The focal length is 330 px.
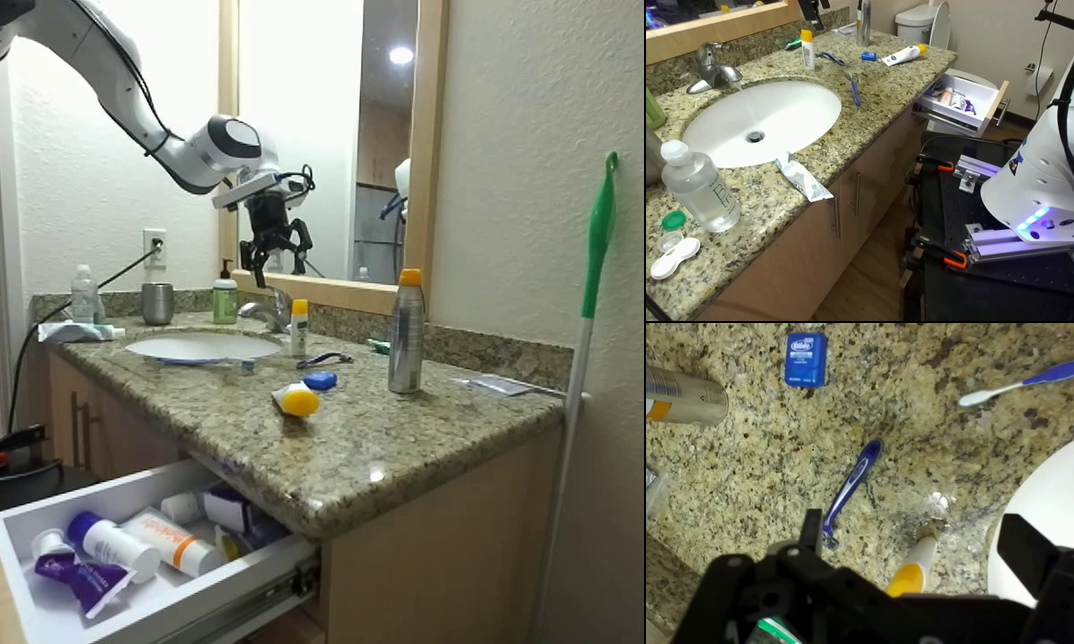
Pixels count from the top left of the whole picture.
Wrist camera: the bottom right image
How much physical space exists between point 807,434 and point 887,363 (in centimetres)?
11.0

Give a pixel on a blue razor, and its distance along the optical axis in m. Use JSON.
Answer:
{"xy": [851, 484], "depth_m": 0.319}

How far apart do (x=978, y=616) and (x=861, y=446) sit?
0.839 feet

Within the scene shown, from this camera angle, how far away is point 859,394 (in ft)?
1.077

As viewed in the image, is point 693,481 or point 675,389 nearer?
point 675,389

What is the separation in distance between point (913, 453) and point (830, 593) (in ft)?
0.797

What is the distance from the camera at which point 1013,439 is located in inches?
11.28

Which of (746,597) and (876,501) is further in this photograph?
(876,501)

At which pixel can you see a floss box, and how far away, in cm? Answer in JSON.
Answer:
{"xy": [806, 360], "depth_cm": 32.6}

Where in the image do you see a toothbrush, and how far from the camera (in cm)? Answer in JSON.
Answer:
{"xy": [1058, 371], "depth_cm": 26.3}

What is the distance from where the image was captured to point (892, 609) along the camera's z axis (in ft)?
0.266

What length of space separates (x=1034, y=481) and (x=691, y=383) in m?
0.346

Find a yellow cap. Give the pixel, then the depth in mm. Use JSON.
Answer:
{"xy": [906, 582], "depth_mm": 213}

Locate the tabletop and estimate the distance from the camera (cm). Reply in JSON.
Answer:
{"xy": [769, 469], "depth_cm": 37.3}

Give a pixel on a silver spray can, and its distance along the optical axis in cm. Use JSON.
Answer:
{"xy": [675, 394], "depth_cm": 32.0}

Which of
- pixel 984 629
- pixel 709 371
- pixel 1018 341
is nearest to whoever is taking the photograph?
pixel 984 629

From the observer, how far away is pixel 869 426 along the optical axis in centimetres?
32.8

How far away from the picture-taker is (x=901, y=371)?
31.3cm

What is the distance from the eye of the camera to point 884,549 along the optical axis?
333 mm

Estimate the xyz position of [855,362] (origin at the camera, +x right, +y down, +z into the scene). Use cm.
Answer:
(-0.4, -12.0, 32.7)

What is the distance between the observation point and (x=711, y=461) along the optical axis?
0.401 metres

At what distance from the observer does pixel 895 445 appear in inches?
12.63

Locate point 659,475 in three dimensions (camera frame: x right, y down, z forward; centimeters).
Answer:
(-26.9, -1.1, 43.5)
